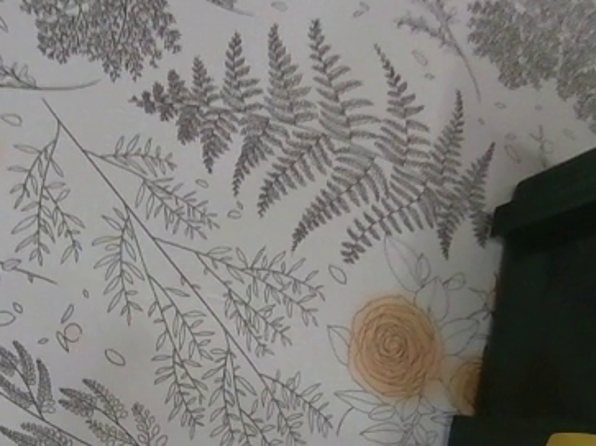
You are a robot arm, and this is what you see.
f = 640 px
<question>Please tell me whether point [347, 28] or the black bin near [570, 336] is farther from the camera. Reply in plain English.</question>
<answer>As for point [347, 28] and the black bin near [570, 336], the farther away is point [347, 28].</answer>
<question>How far back from the lens is point [298, 50]? No need to be exact. Reply in plain English.</question>
<answer>The camera is separated from point [298, 50] by 271 mm.</answer>
<question>Does point [79, 353] lie beyond 400 mm of the camera?</question>
<answer>No.</answer>
<question>I need the depth offset of point [485, 169] relative to point [36, 391], please. No need to be exact. Reply in plain English.</question>
<answer>Behind point [36, 391], at a greater camera distance, sits point [485, 169], by 90 mm.</answer>
<question>quick check: point [506, 445] or point [353, 94] closer to cam? Reply in plain English.</question>
<answer>Between point [506, 445] and point [353, 94], the lens is nearest to point [506, 445].</answer>
